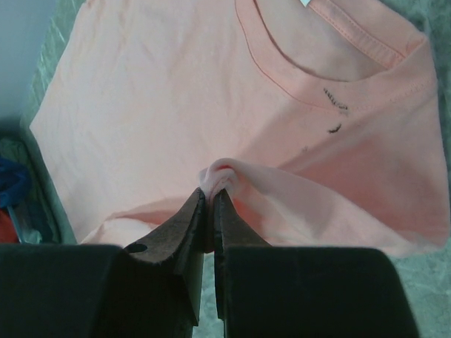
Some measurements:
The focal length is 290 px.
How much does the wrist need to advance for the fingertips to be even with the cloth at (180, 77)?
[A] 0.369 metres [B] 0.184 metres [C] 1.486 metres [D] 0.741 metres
B
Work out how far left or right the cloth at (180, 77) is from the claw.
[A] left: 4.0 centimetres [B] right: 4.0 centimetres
A
